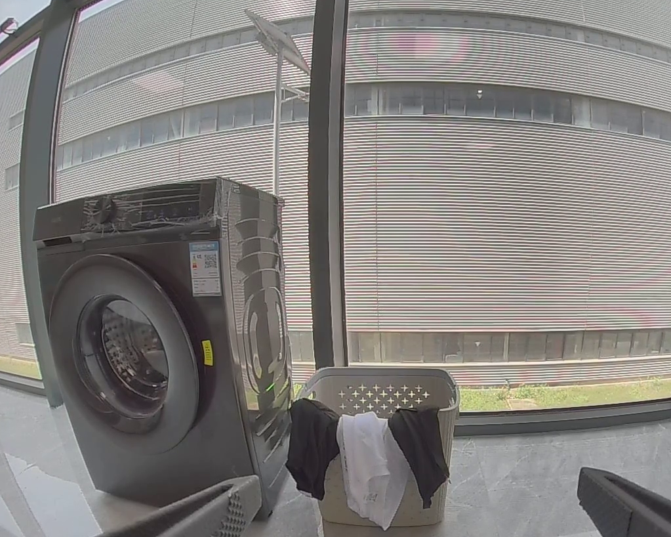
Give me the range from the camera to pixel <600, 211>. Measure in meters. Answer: 0.963 meters
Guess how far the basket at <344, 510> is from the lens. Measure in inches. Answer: 28.2 inches
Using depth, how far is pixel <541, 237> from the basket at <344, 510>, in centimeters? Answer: 103.2 centimeters
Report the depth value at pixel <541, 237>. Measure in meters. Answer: 1.022 meters
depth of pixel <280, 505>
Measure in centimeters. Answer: 83.2 centimeters
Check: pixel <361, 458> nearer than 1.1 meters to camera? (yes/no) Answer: yes
